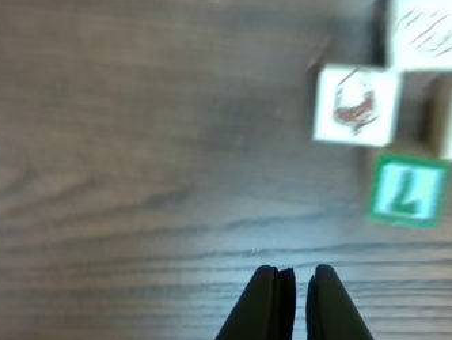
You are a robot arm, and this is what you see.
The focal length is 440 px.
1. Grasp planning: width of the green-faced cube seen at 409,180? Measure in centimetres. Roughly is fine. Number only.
3
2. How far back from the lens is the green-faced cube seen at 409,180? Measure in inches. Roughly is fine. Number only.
7
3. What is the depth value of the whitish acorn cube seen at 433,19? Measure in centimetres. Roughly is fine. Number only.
16
